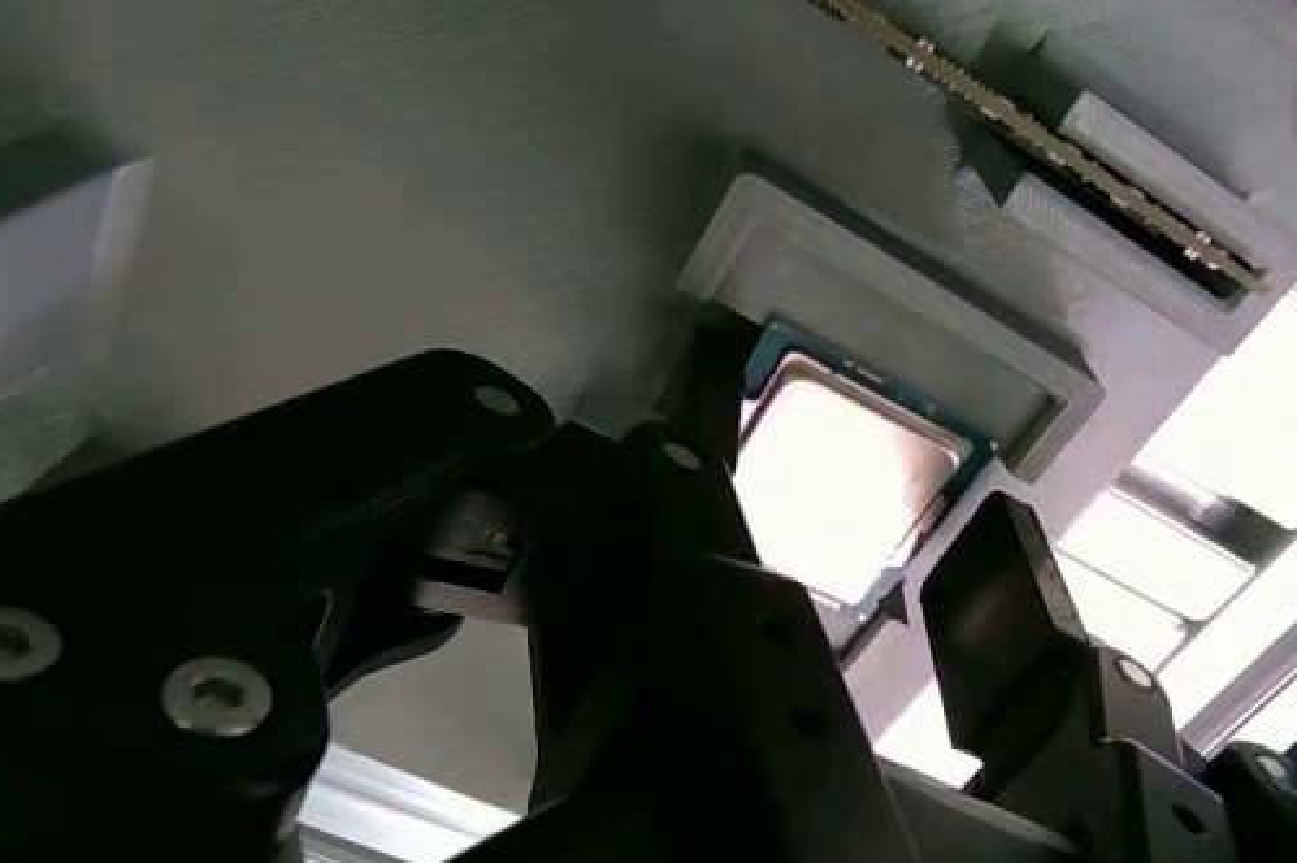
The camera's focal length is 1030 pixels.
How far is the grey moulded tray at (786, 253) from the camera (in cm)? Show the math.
Physical size ≈ 5.8 cm
Opposite edges: (713, 219), (1081, 424)
Size in the image = √((1081 - 713)² + (424 - 219)²) = 421 px
Depth = focal length × physical size / size in the image = 1030 × 5.8 / 421 = 14.2 cm
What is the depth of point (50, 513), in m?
0.075
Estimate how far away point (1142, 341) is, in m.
0.149
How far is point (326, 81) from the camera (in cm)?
13.0
